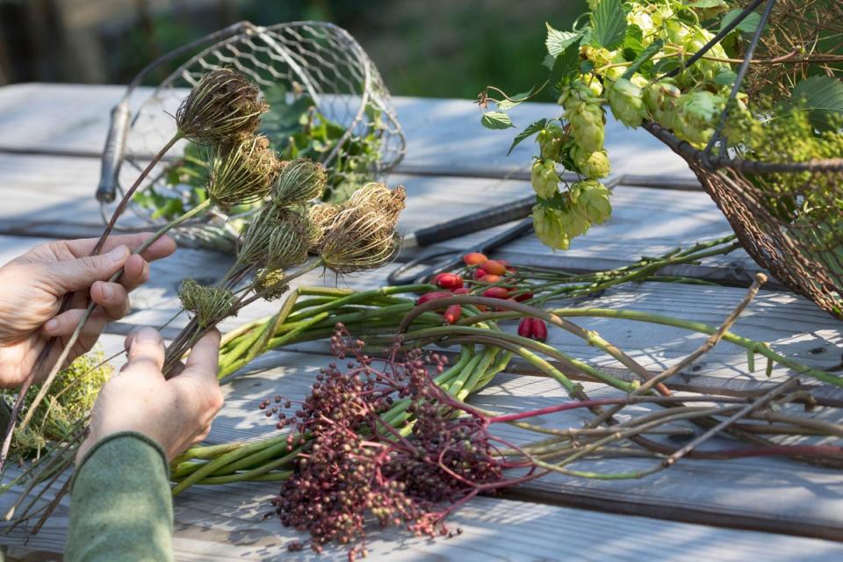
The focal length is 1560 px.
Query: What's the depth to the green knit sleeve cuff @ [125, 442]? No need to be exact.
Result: Depth: 1.21 m.
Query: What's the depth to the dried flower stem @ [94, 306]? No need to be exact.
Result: Depth: 1.39 m.
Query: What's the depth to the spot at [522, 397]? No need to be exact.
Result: Depth: 1.39 m.
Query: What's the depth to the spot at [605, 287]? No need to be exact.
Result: Depth: 1.54 m.
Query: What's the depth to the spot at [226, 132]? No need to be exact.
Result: Depth: 1.35 m.
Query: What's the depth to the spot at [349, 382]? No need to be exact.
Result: Depth: 1.26 m.
